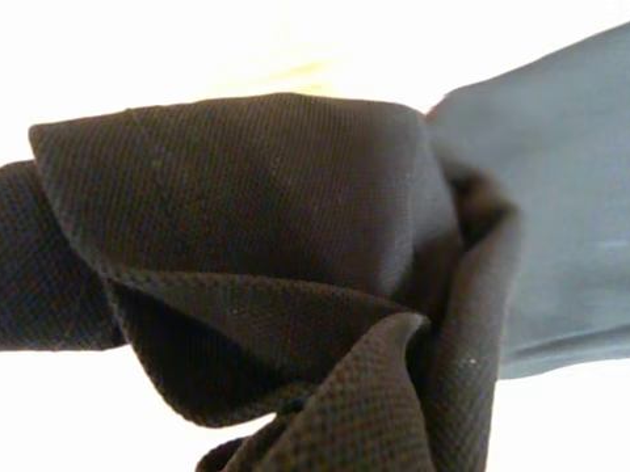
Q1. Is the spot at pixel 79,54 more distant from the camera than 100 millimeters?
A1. Yes.

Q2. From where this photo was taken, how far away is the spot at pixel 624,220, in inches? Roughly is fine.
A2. 7

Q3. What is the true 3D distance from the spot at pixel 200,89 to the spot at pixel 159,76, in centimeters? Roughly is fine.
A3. 2

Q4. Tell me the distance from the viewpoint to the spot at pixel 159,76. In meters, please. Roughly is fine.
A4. 0.20

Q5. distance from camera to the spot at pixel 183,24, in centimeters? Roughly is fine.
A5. 19

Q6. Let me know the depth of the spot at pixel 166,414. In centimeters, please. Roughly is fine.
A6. 27

